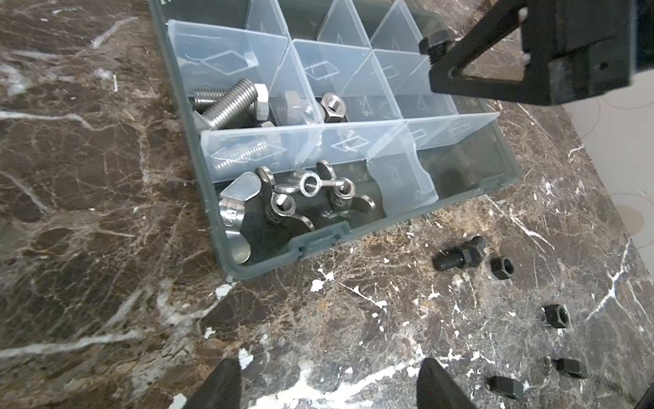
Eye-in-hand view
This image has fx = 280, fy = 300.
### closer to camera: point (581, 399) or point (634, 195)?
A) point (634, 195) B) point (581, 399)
B

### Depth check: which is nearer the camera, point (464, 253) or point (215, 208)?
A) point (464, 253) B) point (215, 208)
B

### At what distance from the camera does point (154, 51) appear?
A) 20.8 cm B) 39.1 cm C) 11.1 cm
A

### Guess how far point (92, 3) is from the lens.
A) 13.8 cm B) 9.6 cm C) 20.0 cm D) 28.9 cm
C

